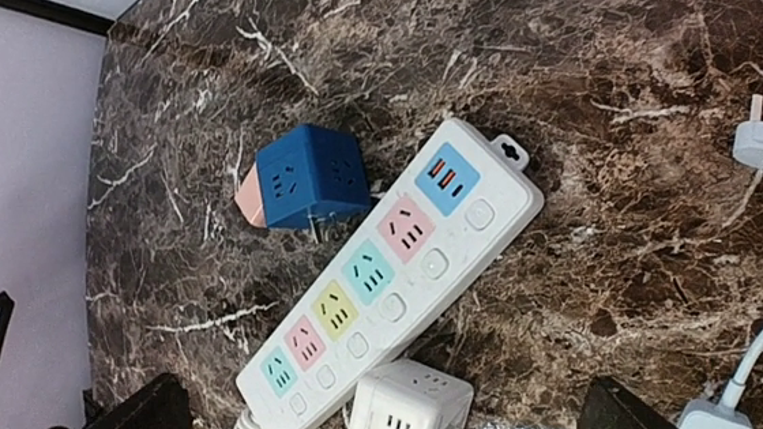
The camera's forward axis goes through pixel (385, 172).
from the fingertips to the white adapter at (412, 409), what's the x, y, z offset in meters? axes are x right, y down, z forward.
(0.015, 0.084, 0.152)

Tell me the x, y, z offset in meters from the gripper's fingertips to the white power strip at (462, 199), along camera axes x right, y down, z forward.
(0.046, -0.036, 0.181)

